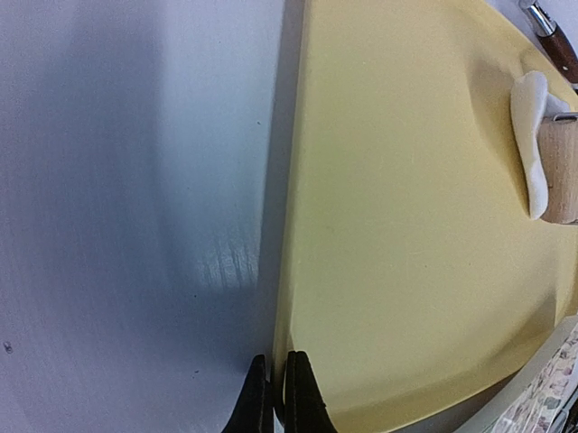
does the spot at pixel (371, 332) sit further than 6 cm away from the lens Yep
I'd like to know the distance between the spot at pixel (89, 47) and the spot at pixel (408, 258). Measure in cm. Tell me briefly. Somewhere around 14.0 cm.
Estimate depth: the spot at pixel (41, 178). Measure in cm. Tell me briefly. Roughly 7.3 cm.
What's the camera's distance to the spot at pixel (155, 308) (cm)? Tell me briefly. Depth: 8.6 cm.
Quick one: depth of the spot at pixel (139, 188) (cm)? Tell me briefly. Depth: 8.4 cm.
